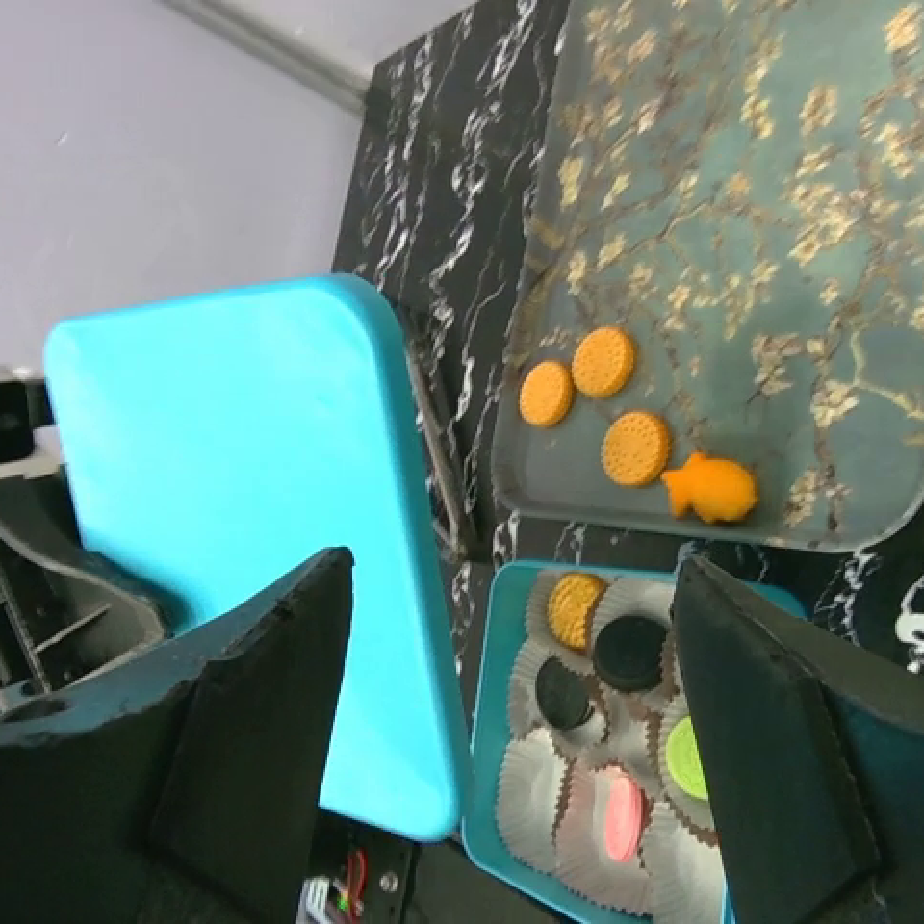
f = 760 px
In image coordinates, the gripper lies on the following side of the pink cookie near column 624, row 809: left.
Sliding the orange cookie near column 636, row 443 over to the pink cookie near column 624, row 809 would move it in the image in this vertical direction: down.
The gripper backs away from the orange cookie near column 636, row 443 by moving to the left.
